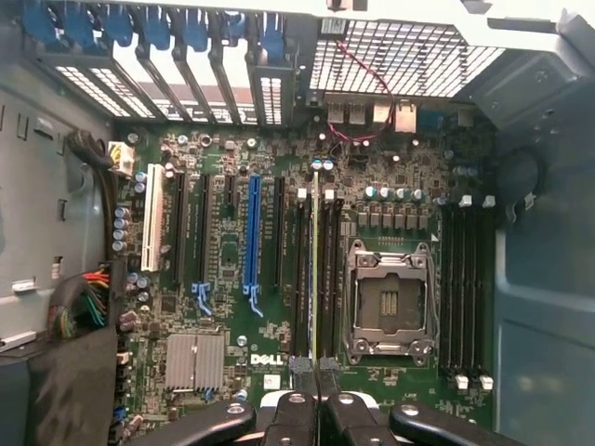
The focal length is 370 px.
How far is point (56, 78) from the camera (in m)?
0.227
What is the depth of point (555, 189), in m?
0.251
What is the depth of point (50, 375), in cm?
19.7
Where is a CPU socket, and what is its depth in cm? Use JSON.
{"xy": [390, 297], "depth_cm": 30.7}
